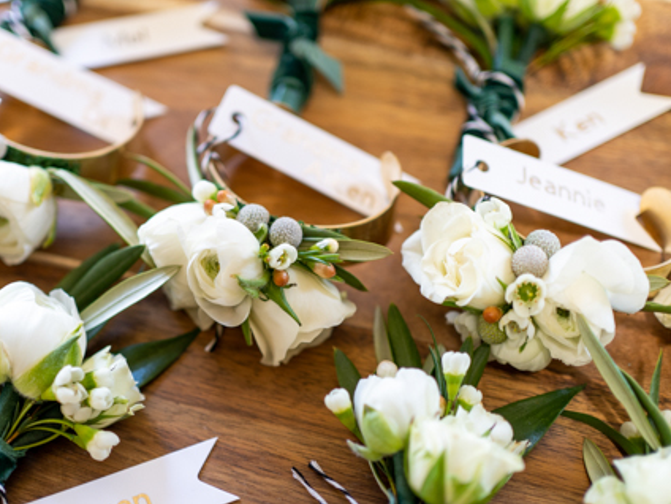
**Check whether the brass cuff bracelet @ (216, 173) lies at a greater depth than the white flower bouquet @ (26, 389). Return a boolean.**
true

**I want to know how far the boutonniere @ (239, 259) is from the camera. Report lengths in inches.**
around 9.4 inches

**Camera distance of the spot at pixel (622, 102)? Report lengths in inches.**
around 12.6 inches

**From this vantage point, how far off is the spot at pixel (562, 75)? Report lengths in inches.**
around 13.1 inches

